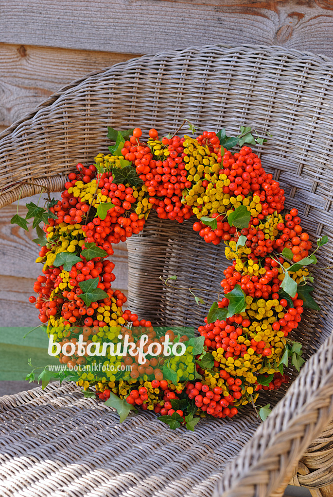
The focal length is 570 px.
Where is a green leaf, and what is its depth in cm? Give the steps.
Location: (119, 406)
Edge pixels: (109, 397), (128, 414)
Size in the image = √((128 − 109)² + (414 − 397)²) = 25 px
Physical size ≈ 2.9 cm
Depth = focal length × physical size / size in the image = 570 × 2.9 / 25 = 66.1 cm
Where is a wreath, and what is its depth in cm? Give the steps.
Location: (230, 321)
Edge pixels: (152, 129), (192, 428)
Size in the image = √((192 − 152)² + (428 − 129)²) = 302 px
Physical size ≈ 34.8 cm
Depth = focal length × physical size / size in the image = 570 × 34.8 / 302 = 65.7 cm
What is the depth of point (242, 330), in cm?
63.9
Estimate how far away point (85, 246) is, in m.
0.651
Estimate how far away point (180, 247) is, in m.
0.747
